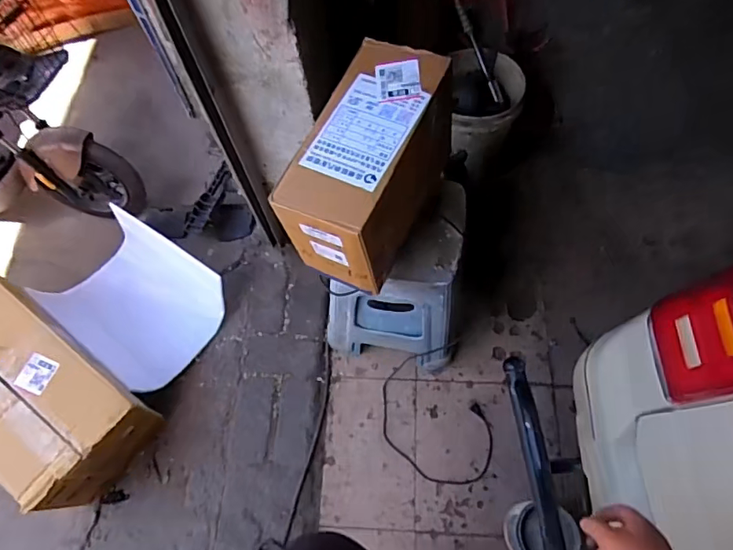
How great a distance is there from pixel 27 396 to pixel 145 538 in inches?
18.94

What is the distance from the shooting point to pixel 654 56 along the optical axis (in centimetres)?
206.0

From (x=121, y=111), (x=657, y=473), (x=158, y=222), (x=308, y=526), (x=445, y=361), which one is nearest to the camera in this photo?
(x=657, y=473)

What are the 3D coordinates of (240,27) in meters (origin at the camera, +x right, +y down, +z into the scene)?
(-0.240, -0.473, 0.973)

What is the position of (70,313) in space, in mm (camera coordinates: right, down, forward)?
(-867, 114, 1491)

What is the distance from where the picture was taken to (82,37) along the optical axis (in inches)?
80.81

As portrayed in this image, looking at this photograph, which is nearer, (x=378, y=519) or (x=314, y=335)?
(x=378, y=519)

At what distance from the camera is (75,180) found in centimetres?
153.7

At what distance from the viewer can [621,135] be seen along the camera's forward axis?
197.5 centimetres

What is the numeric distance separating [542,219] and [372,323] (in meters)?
0.71

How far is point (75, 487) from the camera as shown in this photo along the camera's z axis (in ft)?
4.05

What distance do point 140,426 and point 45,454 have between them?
21.5 cm

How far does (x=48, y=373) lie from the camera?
122.8 centimetres

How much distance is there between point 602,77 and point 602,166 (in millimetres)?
592

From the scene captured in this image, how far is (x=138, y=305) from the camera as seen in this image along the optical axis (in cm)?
153.5

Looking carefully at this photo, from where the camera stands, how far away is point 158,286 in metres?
1.55

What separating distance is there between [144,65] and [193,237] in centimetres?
92.3

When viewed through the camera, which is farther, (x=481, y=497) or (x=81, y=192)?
(x=81, y=192)

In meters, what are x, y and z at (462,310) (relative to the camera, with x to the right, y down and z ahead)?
(0.297, 0.111, 1.580)

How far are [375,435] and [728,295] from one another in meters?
0.98

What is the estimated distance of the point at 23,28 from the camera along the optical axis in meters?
1.24

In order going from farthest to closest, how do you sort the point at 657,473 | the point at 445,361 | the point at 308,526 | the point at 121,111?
the point at 121,111 → the point at 445,361 → the point at 308,526 → the point at 657,473

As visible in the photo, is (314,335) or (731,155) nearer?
(314,335)
